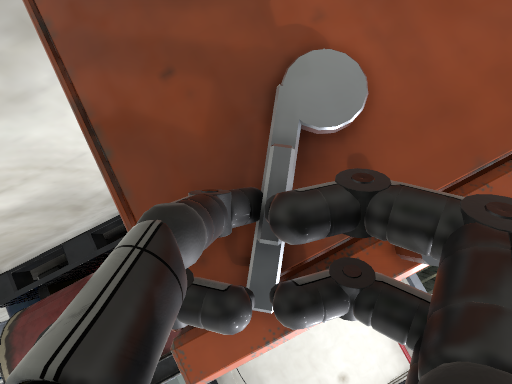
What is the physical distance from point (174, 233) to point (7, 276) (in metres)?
2.166

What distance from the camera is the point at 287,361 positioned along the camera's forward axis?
7.226 metres

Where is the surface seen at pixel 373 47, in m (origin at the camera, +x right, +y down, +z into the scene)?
(0.068, -0.083, 0.178)

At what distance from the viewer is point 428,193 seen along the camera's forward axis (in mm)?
82

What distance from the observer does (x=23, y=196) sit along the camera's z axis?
1048 mm

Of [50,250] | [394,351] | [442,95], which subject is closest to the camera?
[442,95]

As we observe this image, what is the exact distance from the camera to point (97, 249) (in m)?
1.747

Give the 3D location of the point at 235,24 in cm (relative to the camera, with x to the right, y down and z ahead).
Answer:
(-1.2, -10.0, 18.5)

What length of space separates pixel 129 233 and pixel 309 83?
120mm

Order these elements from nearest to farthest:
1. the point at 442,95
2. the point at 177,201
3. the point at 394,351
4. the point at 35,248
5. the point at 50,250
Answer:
the point at 177,201, the point at 442,95, the point at 35,248, the point at 50,250, the point at 394,351

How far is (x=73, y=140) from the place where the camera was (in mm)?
891

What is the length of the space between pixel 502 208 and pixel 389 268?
3.70 inches

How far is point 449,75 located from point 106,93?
19.8 centimetres

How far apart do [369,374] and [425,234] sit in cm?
854.2

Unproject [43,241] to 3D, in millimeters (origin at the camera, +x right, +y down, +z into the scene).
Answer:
(-1078, 251, 1569)

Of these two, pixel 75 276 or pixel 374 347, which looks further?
pixel 374 347

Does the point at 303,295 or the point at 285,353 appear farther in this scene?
the point at 285,353

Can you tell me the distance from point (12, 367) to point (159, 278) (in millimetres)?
2008

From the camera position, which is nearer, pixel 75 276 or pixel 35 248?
pixel 35 248

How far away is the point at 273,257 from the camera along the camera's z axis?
147mm

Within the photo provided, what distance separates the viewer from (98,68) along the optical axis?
0.615ft

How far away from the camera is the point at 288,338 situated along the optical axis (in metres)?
0.161

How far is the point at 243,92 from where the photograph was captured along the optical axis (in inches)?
7.08
